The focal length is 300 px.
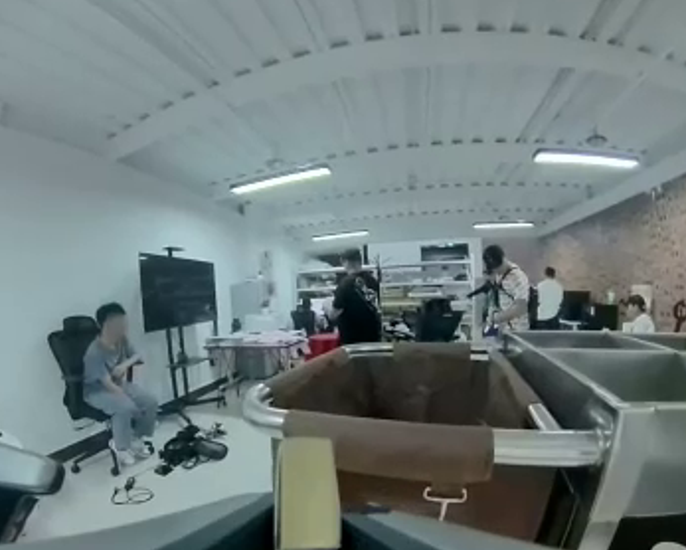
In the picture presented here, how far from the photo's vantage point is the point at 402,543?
0.058 metres

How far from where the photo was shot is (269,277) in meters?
4.949

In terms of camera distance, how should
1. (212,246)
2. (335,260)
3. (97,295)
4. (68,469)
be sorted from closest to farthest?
(68,469), (97,295), (212,246), (335,260)

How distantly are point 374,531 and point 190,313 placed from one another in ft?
12.108

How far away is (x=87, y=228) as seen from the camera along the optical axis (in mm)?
2343

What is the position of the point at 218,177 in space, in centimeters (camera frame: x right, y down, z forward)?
(-161.4, -136.1, 381.5)

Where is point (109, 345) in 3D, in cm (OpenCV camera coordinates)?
(-193.1, 49.6, 198.3)

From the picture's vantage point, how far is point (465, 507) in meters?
0.175

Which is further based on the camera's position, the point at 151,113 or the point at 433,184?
the point at 433,184

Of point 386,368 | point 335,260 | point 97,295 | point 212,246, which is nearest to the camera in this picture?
point 386,368

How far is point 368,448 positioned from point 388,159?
4104 millimetres

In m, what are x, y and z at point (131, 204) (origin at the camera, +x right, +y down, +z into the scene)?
(-2.294, -0.890, 2.890)

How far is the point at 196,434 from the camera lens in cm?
223.9

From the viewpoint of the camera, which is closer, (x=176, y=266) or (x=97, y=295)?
(x=97, y=295)

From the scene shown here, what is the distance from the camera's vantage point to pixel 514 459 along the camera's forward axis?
0.527 feet

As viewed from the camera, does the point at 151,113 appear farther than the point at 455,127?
No

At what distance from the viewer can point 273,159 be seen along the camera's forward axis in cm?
365.3

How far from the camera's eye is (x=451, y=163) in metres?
3.979

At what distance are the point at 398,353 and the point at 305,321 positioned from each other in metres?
3.917

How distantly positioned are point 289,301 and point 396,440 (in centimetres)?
510.5

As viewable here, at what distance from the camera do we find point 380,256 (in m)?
5.431

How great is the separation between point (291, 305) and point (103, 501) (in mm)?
4114

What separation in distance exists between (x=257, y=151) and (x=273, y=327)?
7.845 ft
